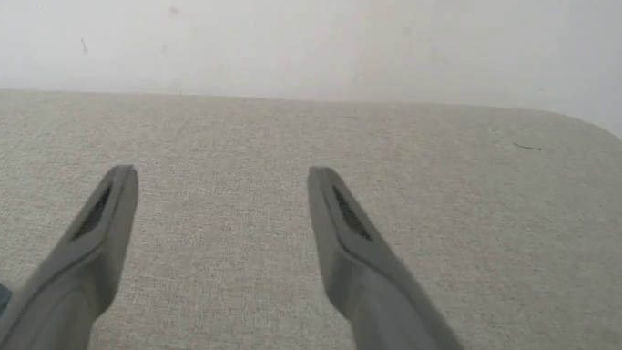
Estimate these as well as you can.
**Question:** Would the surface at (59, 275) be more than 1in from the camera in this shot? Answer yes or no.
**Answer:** Yes

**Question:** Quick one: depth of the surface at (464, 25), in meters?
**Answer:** 0.510m

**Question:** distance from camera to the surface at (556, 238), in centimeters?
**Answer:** 31.4cm

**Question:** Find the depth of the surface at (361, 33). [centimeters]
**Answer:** 51.5cm

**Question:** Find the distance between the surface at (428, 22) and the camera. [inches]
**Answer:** 20.0in

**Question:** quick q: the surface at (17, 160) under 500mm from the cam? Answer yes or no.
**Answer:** Yes

